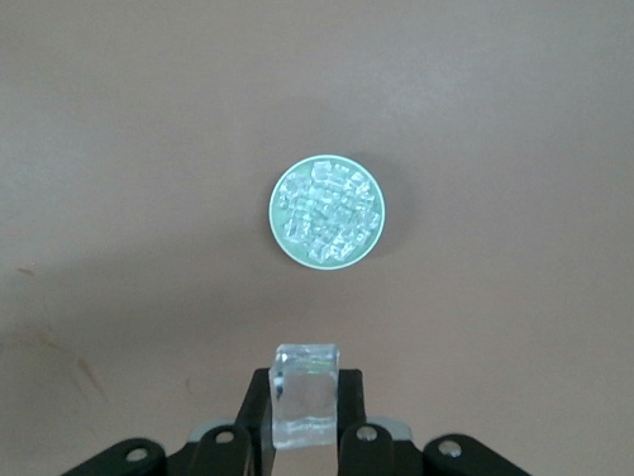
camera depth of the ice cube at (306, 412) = 5.9 inches.
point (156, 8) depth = 23.1 inches.
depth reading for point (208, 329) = 26.0 inches.
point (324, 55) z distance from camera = 23.0 inches.
